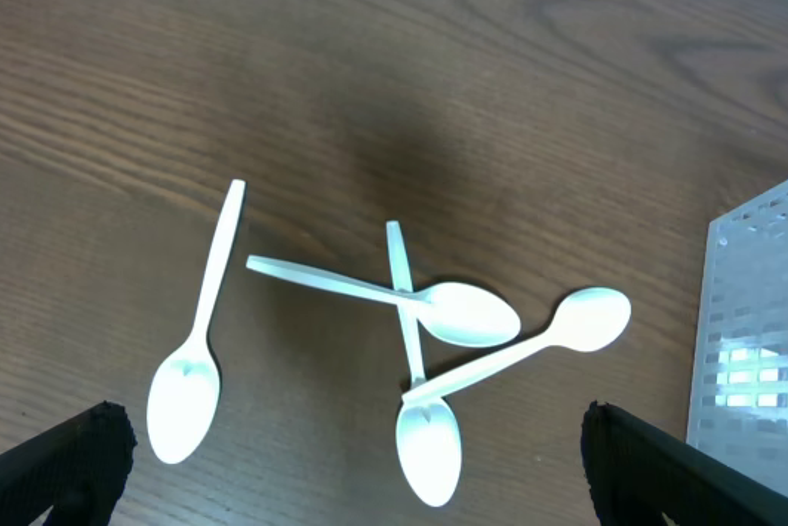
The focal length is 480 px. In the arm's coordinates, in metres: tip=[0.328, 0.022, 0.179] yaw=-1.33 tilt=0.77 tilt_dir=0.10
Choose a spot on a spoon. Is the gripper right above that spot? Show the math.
Spoon: at (185, 385)
Where the gripper would land: (305, 419)
Error right in the picture ≈ -0.067 m
Error up in the picture ≈ 0.017 m
Picture right, in the arm's axes = (cos(yaw), sin(yaw)) = (cos(-1.33), sin(-1.33)) = (0.238, -0.971)
Picture up, in the arm's axes = (-sin(yaw), cos(yaw)) = (0.971, 0.238)
Move = error right × picture right + error up × picture up = -0.067 × (0.238, -0.971) + 0.017 × (0.971, 0.238) = (0.001, 0.069) m
Target = tip + move = (0.328, 0.022) + (0.001, 0.069) = (0.329, 0.091) m
Length of the move = √(0.001² + 0.069²) = 0.069 m
Lined up (within 0.02 m)? 0.069 ≥ 0.02, so no
